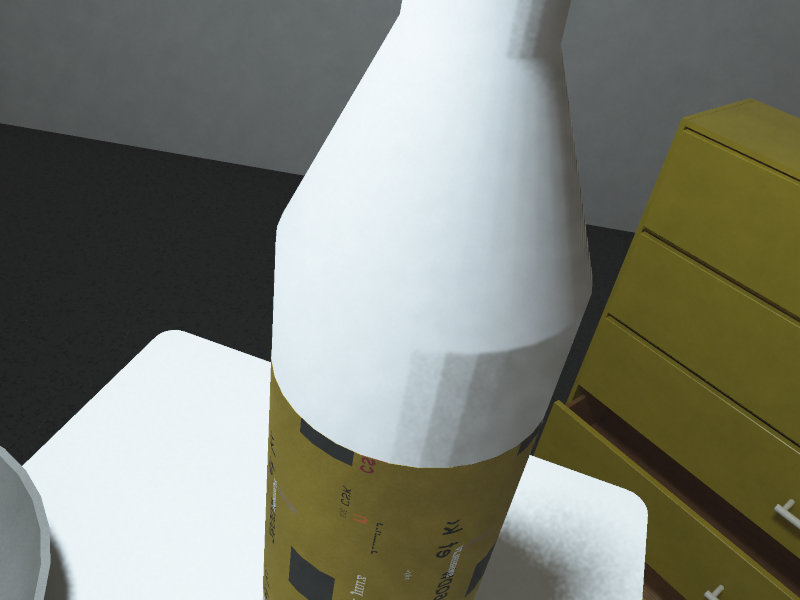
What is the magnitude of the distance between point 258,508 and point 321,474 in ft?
0.533

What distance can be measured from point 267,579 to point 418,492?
0.309ft

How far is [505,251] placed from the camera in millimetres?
134

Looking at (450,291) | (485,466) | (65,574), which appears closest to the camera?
(450,291)

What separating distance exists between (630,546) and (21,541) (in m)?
0.261

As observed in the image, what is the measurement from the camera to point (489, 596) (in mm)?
299

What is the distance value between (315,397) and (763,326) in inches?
37.40

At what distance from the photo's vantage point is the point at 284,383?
0.168 meters

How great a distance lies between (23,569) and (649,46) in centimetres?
219.1

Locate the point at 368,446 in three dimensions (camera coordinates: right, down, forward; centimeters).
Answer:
(-0.7, 3.3, 15.7)

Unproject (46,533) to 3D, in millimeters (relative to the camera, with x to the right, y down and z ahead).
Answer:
(-126, 83, 249)

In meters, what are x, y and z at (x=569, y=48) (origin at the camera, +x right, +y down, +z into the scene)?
(0.510, -0.757, 2.095)

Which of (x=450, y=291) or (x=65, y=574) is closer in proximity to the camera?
(x=450, y=291)

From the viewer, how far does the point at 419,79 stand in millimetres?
128

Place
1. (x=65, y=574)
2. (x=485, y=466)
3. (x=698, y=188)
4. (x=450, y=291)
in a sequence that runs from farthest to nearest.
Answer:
(x=698, y=188) → (x=65, y=574) → (x=485, y=466) → (x=450, y=291)

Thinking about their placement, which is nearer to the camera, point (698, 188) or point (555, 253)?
point (555, 253)

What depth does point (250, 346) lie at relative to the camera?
5.632 ft

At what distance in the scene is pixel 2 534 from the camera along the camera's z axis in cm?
26.5

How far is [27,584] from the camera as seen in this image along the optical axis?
0.244m

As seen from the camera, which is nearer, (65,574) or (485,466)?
(485,466)

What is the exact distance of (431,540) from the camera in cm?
17.8

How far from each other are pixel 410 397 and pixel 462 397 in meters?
0.011

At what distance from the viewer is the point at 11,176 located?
217.2 centimetres
